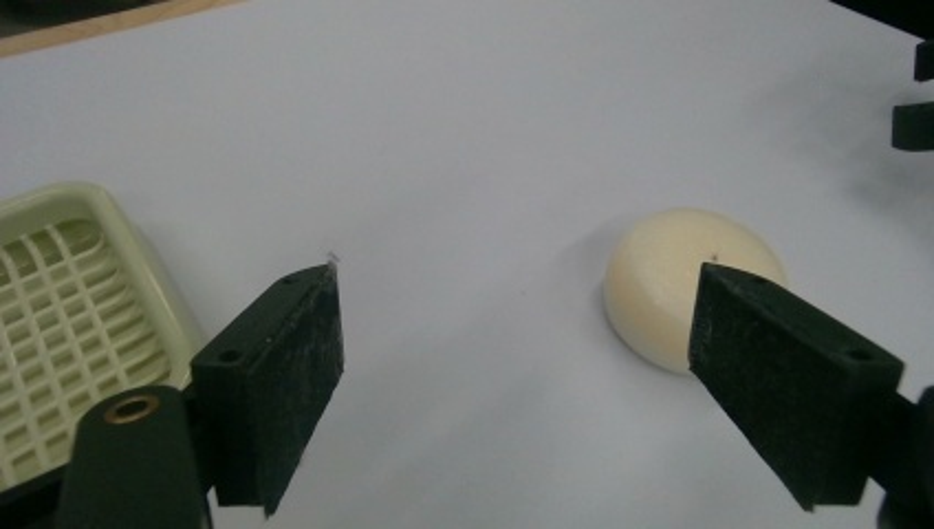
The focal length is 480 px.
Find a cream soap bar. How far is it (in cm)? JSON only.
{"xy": [675, 278], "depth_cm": 17.7}
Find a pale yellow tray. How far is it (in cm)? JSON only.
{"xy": [69, 320], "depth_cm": 17.0}
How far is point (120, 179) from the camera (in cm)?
23.4
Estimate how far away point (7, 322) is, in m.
0.17
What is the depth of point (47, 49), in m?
0.29
